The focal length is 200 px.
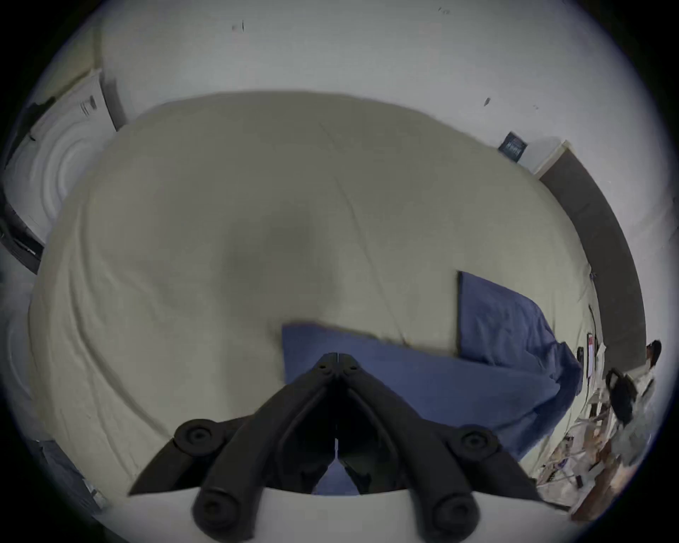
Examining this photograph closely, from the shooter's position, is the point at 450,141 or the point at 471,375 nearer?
the point at 471,375

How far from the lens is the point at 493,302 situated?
234mm

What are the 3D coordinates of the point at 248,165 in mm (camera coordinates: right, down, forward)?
(-145, -170, 267)

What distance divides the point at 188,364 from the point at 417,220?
334 millimetres

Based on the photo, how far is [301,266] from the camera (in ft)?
0.687

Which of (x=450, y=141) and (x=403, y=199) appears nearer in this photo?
(x=403, y=199)

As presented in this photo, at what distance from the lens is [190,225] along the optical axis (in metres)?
0.206

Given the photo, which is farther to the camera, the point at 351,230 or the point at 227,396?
the point at 351,230

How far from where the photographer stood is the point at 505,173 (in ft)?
1.620

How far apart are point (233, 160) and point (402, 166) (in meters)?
0.301

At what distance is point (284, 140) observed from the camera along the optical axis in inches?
12.30

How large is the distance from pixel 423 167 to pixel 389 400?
0.413 m

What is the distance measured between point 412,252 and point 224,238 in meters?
0.230

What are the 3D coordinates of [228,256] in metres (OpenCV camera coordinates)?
(-0.122, -0.017, 0.199)

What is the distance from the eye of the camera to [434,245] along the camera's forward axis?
0.257 m

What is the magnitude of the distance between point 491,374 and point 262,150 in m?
0.490

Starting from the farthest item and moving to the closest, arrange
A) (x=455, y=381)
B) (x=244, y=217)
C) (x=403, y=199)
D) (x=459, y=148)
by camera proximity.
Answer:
(x=459, y=148) → (x=403, y=199) → (x=244, y=217) → (x=455, y=381)

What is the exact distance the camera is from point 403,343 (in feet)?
0.637

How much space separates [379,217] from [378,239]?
0.037 m

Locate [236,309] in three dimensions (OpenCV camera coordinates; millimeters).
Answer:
(-101, 36, 178)

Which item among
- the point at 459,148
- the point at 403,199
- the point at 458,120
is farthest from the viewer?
the point at 458,120

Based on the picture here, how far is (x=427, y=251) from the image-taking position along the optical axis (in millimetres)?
250

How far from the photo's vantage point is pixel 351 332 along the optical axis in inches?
7.47
